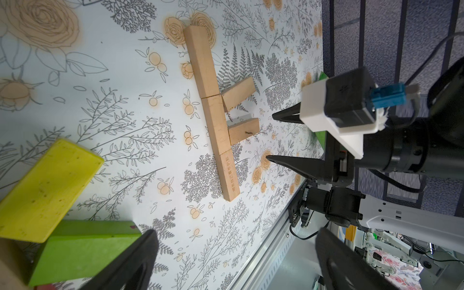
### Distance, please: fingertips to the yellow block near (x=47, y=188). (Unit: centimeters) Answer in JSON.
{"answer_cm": 12.3}

